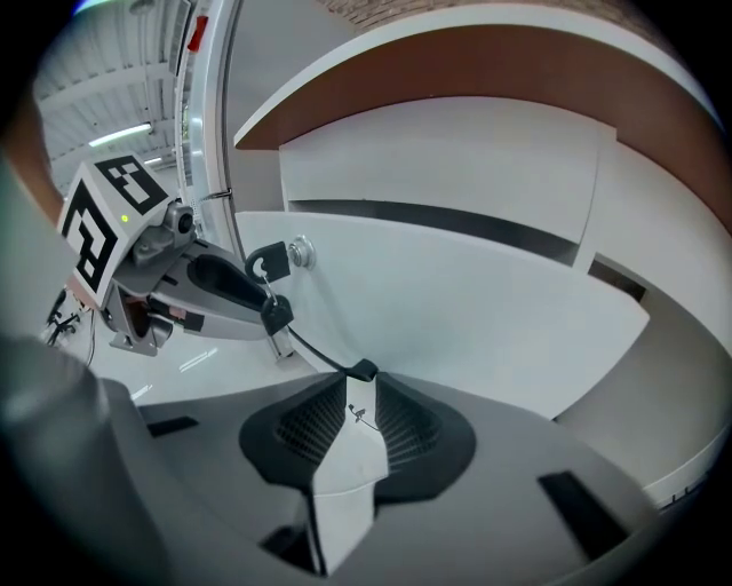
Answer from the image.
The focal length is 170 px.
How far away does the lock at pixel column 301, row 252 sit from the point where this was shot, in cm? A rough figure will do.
11
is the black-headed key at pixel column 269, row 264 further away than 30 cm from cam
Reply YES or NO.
NO
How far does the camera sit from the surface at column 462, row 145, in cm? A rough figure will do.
8
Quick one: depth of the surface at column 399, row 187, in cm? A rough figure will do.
12
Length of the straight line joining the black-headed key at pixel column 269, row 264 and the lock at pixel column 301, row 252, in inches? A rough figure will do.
1
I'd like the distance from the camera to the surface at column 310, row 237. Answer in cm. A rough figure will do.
11
